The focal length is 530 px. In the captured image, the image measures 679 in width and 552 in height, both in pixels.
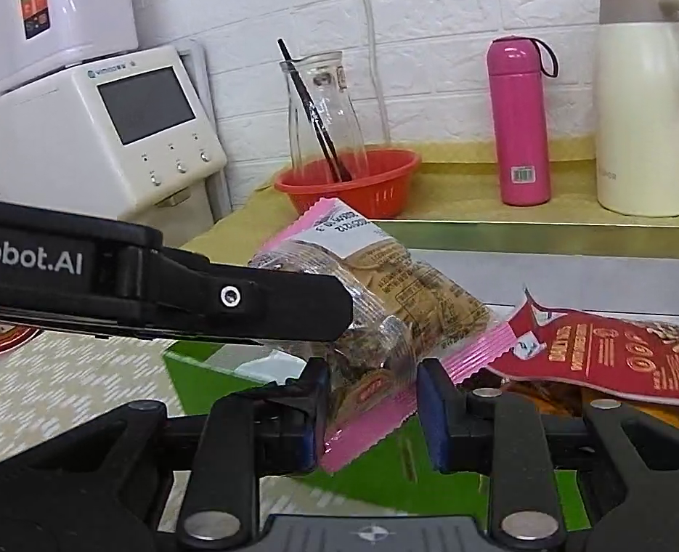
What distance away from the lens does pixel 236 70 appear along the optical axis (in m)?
0.801

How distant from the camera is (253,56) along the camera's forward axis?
77.7 cm

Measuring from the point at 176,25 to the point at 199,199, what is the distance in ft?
0.977

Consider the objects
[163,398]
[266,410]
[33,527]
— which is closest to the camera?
[33,527]

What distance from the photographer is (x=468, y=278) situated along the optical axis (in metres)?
0.403

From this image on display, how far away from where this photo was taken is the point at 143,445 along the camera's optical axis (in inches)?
3.07

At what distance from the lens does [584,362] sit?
23.6 centimetres

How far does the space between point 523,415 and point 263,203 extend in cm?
74.6

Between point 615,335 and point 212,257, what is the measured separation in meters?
0.480

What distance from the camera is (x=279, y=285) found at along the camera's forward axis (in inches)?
4.80

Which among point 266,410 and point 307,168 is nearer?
point 266,410

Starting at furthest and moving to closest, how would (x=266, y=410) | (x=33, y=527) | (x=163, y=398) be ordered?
(x=163, y=398), (x=266, y=410), (x=33, y=527)

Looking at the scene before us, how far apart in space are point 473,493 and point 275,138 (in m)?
0.701

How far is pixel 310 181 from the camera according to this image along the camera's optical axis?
0.682 metres

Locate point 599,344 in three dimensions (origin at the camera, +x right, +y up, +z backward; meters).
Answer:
(0.131, -0.037, -0.252)

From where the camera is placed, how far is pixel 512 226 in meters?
0.368

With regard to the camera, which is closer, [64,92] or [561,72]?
[561,72]

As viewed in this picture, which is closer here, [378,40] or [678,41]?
[678,41]

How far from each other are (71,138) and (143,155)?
0.368 feet

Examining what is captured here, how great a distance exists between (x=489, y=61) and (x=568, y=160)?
0.163 meters

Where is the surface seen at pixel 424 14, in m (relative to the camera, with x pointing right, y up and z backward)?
(0.108, 0.340, -0.645)

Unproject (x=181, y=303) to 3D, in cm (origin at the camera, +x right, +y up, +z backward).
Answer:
(-3.1, -0.6, -10.3)

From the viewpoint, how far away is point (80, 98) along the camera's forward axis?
647 mm
